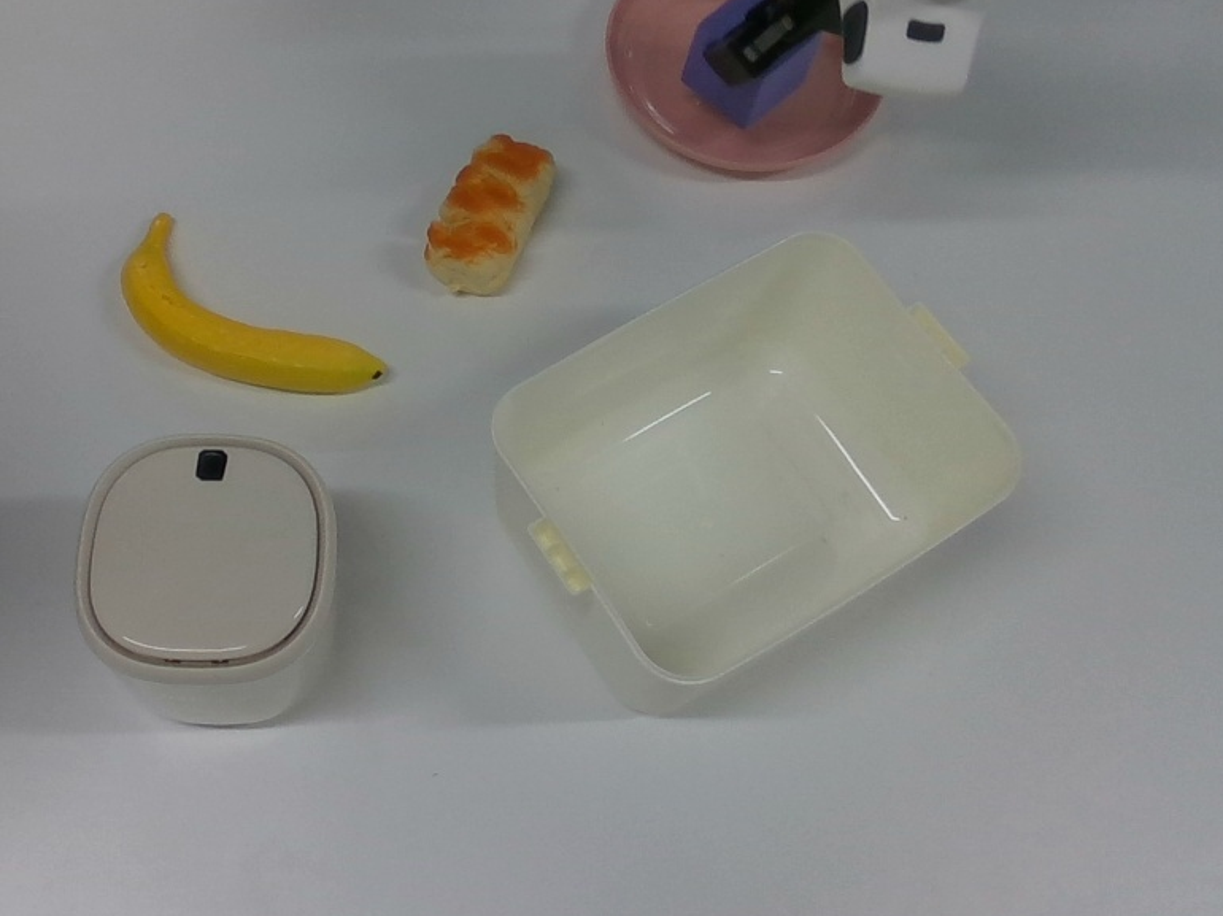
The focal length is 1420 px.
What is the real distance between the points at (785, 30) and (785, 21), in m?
0.005
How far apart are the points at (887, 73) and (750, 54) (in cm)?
11.3
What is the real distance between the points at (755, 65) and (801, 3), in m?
0.045
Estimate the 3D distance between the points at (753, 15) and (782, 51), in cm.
2.9
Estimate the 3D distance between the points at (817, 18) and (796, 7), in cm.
1.5
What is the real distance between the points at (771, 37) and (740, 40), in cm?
1.9
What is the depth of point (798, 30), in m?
0.833
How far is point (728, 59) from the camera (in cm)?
86.2
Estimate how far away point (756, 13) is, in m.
0.871
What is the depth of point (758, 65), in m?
0.840
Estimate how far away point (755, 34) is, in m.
0.880
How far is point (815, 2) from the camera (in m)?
0.804
